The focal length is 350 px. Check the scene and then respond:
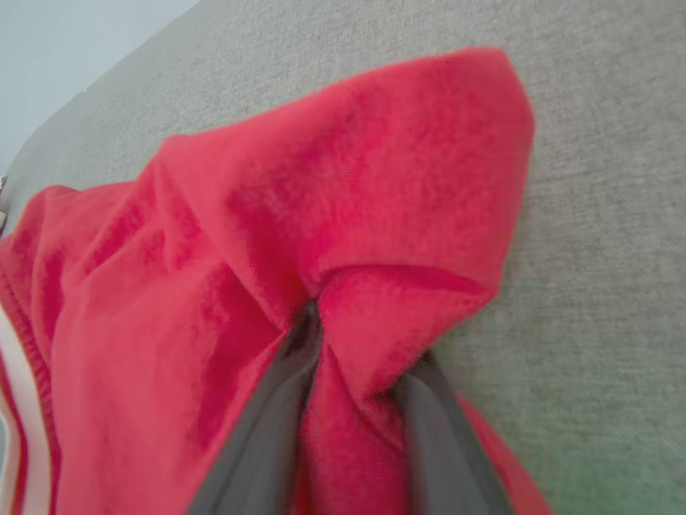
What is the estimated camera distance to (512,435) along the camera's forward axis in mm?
82

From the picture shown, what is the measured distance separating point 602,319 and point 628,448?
0.028 meters

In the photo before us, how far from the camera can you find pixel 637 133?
8.3 cm

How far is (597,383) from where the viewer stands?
0.076 meters

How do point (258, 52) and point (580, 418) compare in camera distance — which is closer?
point (580, 418)

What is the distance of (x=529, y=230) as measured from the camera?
9.0 cm

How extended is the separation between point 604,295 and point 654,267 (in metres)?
0.012

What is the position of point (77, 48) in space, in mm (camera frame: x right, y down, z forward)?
(-460, -361, 607)

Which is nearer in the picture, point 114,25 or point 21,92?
point 114,25

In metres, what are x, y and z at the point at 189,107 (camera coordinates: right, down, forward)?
(-0.086, -0.084, 0.200)

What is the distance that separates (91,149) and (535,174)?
1.005ft

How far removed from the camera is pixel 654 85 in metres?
0.084

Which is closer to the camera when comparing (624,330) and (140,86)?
(624,330)

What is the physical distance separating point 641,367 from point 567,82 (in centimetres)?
7.7

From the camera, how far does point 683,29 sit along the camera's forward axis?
0.276ft

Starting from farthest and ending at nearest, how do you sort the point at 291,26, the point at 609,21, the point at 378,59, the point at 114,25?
the point at 114,25
the point at 291,26
the point at 378,59
the point at 609,21

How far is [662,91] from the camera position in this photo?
8.3 centimetres

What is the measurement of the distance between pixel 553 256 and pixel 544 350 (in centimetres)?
2.3

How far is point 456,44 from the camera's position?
0.118 meters

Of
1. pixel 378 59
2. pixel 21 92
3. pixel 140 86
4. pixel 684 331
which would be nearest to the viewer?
pixel 684 331

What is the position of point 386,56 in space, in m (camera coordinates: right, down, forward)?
(0.017, -0.076, 0.132)

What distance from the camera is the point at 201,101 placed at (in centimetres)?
19.5
